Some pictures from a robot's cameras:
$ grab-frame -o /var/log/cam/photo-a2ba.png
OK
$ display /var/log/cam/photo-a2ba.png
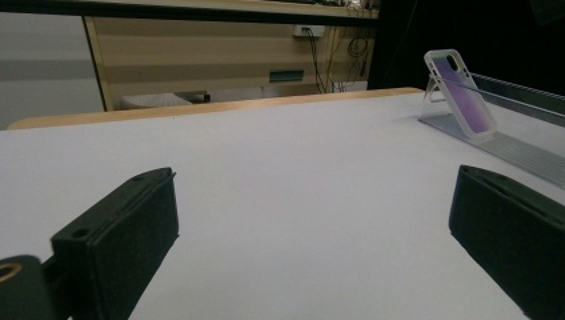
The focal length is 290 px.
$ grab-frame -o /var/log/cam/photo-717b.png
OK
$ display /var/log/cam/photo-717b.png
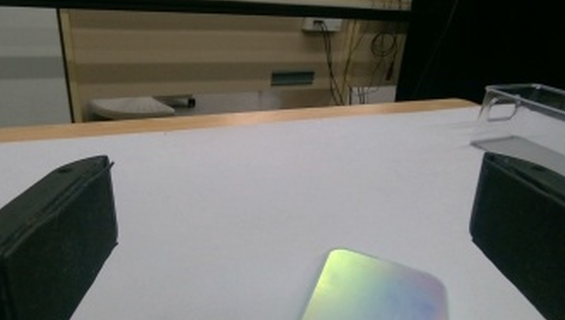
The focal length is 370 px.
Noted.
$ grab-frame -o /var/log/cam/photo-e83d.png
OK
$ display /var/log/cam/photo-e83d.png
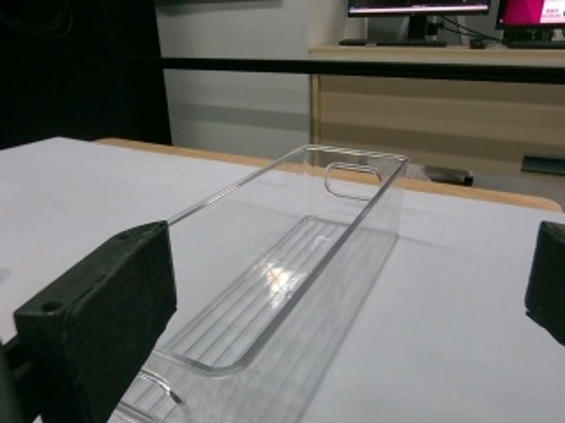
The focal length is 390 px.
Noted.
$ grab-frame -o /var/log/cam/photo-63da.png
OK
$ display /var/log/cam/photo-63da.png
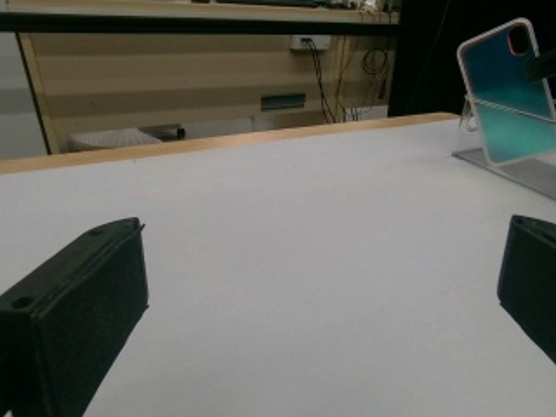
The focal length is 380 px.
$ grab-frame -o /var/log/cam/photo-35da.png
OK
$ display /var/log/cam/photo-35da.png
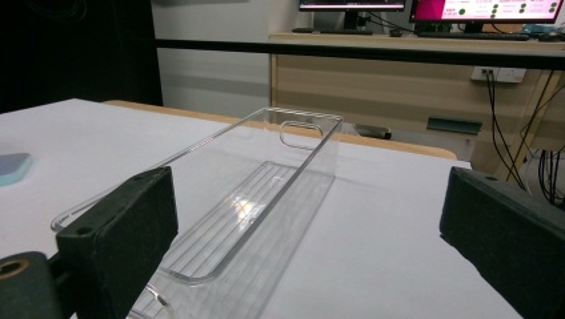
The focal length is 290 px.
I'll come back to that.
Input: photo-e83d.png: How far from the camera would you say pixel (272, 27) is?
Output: About 1462 millimetres.
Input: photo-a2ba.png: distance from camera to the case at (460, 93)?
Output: About 419 millimetres.
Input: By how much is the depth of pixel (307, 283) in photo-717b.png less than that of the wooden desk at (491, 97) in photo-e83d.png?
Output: 985 millimetres.
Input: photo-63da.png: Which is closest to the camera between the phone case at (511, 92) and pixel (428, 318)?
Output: Pixel (428, 318).
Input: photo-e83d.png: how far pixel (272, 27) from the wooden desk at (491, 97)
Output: About 837 millimetres.
